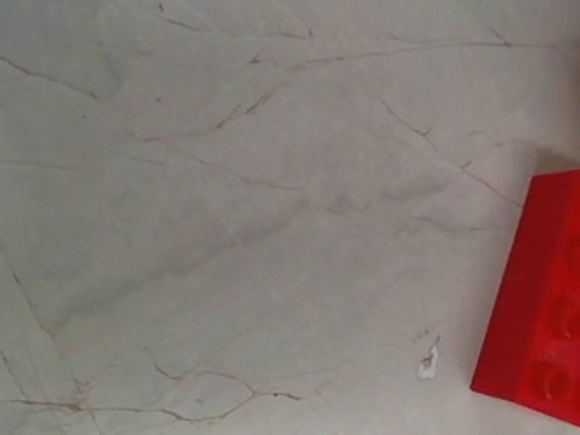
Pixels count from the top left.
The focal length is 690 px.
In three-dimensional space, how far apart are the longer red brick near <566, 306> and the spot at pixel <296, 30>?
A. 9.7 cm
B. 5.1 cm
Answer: A.
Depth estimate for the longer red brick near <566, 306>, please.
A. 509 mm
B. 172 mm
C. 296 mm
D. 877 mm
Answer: B.
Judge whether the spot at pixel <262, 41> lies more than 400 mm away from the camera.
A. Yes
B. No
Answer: B.
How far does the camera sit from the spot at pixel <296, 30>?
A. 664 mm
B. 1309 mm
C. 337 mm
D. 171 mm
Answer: D.
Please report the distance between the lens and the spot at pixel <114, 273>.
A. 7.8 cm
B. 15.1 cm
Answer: B.
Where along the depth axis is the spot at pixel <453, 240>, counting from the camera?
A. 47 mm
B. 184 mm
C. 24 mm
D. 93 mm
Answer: B.
